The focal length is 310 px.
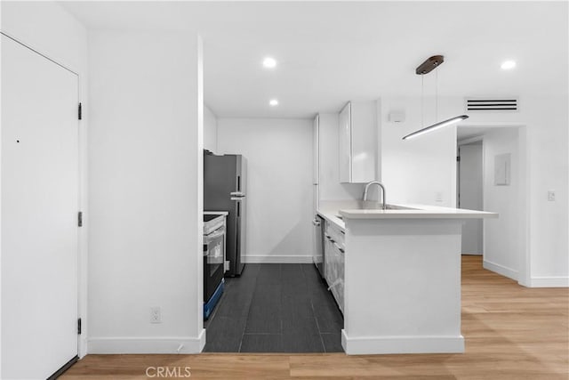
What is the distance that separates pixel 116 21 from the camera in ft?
7.09

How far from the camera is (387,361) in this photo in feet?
7.25

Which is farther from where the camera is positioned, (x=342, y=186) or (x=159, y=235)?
(x=342, y=186)

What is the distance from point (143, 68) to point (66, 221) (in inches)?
47.0

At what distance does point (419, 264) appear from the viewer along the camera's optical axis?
2312 mm

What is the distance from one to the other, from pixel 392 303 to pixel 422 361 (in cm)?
43

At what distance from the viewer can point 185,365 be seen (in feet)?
7.09

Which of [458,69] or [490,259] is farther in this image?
[490,259]

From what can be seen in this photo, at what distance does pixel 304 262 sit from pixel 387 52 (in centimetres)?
347

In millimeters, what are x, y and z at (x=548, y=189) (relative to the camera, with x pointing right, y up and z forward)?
(3388, 11, 4023)

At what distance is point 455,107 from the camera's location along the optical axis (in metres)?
3.98

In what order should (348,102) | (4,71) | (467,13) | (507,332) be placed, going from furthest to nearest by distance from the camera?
1. (348,102)
2. (507,332)
3. (467,13)
4. (4,71)

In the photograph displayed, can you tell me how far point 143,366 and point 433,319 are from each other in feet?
6.86

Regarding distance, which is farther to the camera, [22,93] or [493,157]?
[493,157]

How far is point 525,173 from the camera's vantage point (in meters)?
4.04

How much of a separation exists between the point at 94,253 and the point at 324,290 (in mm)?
2499

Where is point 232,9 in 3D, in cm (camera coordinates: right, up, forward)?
(-34, 118, 204)

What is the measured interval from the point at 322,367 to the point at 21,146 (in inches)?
89.6

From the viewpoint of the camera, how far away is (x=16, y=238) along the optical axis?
1.69 metres

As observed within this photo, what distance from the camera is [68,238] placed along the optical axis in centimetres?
209

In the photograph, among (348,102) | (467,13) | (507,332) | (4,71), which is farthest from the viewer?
(348,102)

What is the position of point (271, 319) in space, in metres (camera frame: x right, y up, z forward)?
(-0.12, -1.20, 2.92)

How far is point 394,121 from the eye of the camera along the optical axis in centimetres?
398
